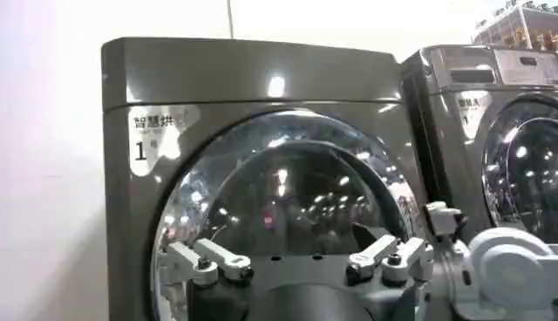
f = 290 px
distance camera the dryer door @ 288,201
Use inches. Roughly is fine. Somewhere near 21in.
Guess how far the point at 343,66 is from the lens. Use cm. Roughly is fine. It's roughly 64cm from the lens.
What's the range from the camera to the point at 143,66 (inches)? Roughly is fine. About 19in from the camera.
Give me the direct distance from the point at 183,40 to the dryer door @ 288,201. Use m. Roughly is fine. 0.35m or so.
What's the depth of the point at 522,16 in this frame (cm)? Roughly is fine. It's about 161cm away.
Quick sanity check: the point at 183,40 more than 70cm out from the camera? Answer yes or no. no
